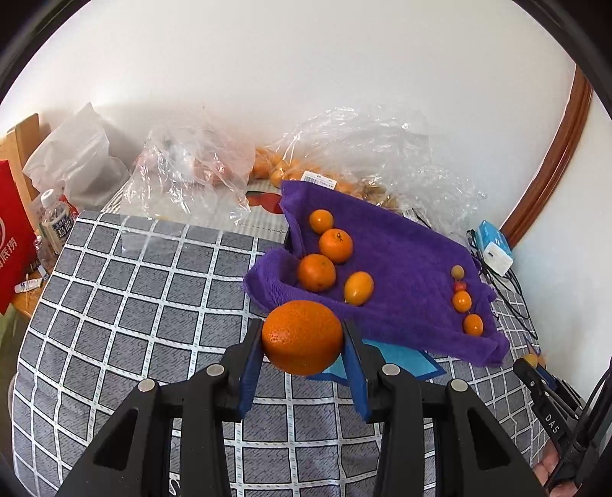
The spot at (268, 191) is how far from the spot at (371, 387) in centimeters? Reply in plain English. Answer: distance from the spot at (371, 387) to the spot at (268, 191) is roughly 35.1 cm
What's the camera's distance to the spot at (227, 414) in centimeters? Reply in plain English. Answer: The spot at (227, 414) appears at a camera distance of 6.1 cm.
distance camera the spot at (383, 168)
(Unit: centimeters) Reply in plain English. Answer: The z-distance from the camera to the spot at (383, 168) is 40.3 cm.
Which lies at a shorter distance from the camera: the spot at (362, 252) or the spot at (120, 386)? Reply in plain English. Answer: In the comparison between the spot at (362, 252) and the spot at (120, 386), the closer to the camera is the spot at (120, 386).
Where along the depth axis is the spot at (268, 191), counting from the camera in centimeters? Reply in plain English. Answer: Seen from the camera, the spot at (268, 191) lies at a depth of 37.0 cm.
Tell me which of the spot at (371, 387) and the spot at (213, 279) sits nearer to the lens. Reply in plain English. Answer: Of the spot at (371, 387) and the spot at (213, 279), the one in front from the camera's view is the spot at (371, 387).
